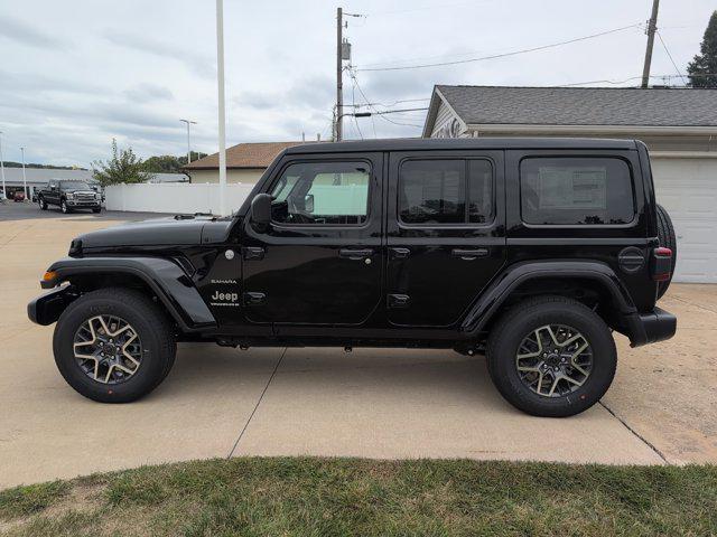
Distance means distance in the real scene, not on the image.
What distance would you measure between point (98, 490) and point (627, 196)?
3.79 meters

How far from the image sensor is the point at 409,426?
3525 millimetres

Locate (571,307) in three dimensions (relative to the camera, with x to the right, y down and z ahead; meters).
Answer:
(1.50, 0.27, 3.57)

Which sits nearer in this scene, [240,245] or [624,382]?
[240,245]

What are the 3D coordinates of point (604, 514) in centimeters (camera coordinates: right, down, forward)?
(122, 122, 252)

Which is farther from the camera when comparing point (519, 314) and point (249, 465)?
point (519, 314)

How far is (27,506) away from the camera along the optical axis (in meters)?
2.56

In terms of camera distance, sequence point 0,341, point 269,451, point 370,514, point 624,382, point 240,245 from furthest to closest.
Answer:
point 0,341 → point 624,382 → point 240,245 → point 269,451 → point 370,514

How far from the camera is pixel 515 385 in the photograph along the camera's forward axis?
3611mm

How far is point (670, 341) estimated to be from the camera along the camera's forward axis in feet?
18.0

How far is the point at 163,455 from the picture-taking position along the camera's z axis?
310 centimetres

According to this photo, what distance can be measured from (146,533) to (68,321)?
1.98 metres

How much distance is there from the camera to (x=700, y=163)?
8.61 metres

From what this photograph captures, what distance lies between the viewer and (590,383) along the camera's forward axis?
358 centimetres

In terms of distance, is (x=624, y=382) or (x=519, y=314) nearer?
(x=519, y=314)

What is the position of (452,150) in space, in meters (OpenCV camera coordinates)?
(0.67, -0.85, 3.65)

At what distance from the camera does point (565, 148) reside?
3609 millimetres

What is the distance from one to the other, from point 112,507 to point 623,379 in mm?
4027

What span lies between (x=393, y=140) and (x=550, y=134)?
241 inches

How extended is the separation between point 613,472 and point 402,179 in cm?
227

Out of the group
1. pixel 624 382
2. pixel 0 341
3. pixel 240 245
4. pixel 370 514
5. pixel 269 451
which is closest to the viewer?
pixel 370 514

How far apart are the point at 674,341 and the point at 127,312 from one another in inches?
214

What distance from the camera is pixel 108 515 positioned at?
2.51 metres
